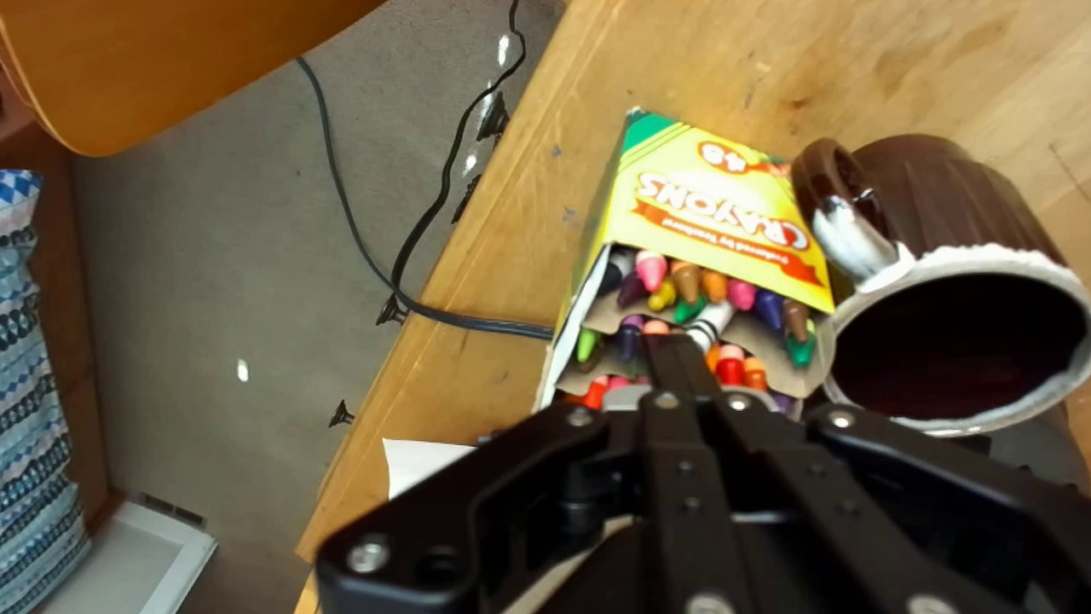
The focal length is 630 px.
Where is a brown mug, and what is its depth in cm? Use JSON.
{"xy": [960, 318], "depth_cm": 20.4}
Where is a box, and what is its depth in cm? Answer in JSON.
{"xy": [695, 199], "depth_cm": 20.7}
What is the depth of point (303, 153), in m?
1.253
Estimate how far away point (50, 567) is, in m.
2.258
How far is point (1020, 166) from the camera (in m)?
0.230
